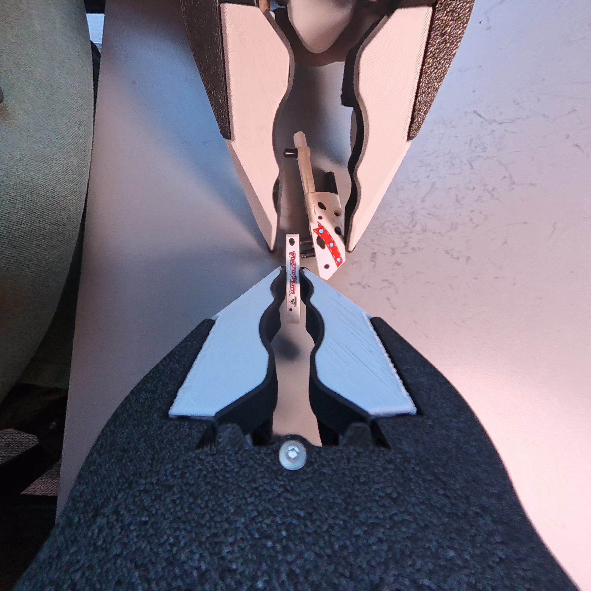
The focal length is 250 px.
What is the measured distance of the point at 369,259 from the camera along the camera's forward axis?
166mm

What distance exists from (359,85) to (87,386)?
21.4cm

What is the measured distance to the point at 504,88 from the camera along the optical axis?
180 millimetres

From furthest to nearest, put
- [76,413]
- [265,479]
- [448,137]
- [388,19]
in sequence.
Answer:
[448,137] > [76,413] > [388,19] > [265,479]

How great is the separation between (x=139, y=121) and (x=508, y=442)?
32.2 centimetres

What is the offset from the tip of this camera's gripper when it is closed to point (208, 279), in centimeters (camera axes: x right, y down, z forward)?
(-5.6, 0.4, 0.8)

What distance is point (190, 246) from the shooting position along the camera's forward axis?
0.532 ft

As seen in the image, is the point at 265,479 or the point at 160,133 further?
the point at 160,133

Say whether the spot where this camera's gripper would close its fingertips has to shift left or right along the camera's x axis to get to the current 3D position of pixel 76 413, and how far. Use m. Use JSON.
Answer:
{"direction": "left", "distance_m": 0.133}

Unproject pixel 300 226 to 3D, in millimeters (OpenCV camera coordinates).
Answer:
(3, -46, 166)

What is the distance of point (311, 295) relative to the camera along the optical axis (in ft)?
0.379

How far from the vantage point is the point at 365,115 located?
0.348ft

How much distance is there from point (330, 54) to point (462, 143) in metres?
0.113

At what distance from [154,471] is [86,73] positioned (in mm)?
218

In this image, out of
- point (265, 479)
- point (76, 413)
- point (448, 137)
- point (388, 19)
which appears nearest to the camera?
point (265, 479)

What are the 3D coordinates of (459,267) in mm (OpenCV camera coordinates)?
(111, -19, 168)

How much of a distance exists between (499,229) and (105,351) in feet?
0.892

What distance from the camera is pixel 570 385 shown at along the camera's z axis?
0.164 meters

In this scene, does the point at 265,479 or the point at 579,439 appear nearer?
the point at 265,479

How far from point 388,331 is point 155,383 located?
0.077 meters

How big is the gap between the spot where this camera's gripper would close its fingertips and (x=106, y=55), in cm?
19.8

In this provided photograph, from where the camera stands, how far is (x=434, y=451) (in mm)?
56

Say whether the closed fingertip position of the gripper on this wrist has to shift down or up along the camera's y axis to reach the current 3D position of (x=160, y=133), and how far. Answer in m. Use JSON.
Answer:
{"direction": "up", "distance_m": 0.095}

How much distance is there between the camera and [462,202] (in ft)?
0.564

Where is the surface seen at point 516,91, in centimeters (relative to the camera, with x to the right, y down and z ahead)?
(16.1, -14.8, 18.0)

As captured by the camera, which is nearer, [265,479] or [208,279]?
[265,479]

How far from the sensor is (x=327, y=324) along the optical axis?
3.67 inches
